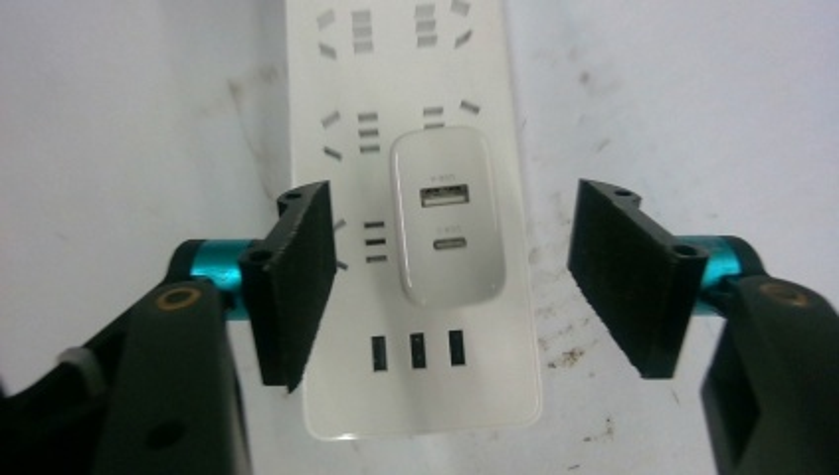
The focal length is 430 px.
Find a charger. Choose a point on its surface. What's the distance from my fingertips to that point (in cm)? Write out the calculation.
Where the fingertips would meet: at (452, 262), depth ≈ 11.2 cm
Charger: at (448, 218), depth ≈ 16.0 cm
Forward = object depth − fingertip depth = 16.0 − 11.2 = 4.8 cm
Right of the fingertips ≈ 0.2 cm
Down from the fingertips ≈ -1.3 cm
Straight-line distance = √(forward² + right² + down²) = √(4.8² + 0.2² + (-1.3)²) = 5.0 cm
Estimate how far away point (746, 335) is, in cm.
6.5
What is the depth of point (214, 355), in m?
0.061
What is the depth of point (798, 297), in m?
0.071
